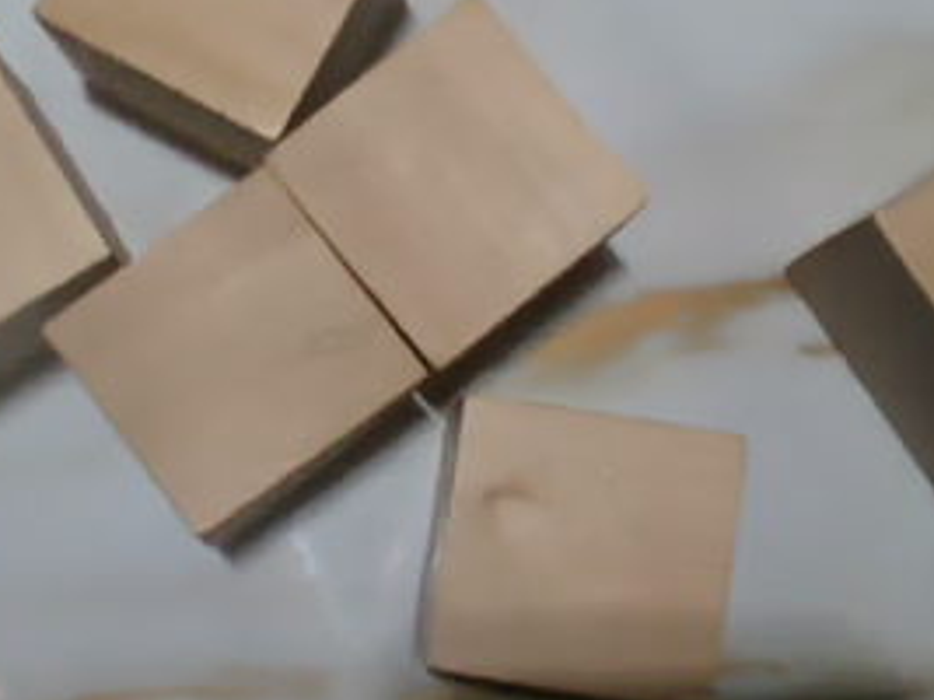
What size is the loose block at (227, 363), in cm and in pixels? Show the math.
Real size ≈ 4.8 cm
Edges: (126, 439), (348, 274)
Size in the image = √((348 − 126)² + (439 − 274)²) = 277 px
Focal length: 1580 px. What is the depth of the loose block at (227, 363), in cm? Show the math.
Depth = focal length × real size / size in the image = 1580 × 4.8 / 277 = 27.4 cm
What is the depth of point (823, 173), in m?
0.326
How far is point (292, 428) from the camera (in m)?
0.275
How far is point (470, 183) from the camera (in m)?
0.280
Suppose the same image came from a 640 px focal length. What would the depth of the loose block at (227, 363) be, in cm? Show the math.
Depth = focal length × real size / size in the image = 640 × 4.8 / 277 = 11.1 cm
